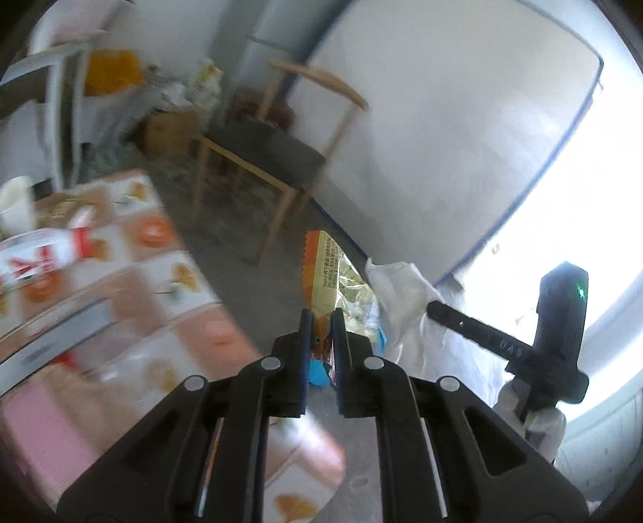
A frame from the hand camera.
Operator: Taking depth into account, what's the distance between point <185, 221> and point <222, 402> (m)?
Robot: Best guess: 1.041 meters.
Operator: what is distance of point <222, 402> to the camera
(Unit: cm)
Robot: Depth: 6.1 centimeters.
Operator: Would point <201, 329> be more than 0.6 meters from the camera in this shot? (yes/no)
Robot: No.
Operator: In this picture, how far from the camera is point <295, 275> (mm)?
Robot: Approximately 1015 millimeters.
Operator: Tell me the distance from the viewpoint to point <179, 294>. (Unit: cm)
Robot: 26.2 centimeters, roughly.
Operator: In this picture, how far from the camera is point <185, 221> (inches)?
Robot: Depth: 36.4 inches.
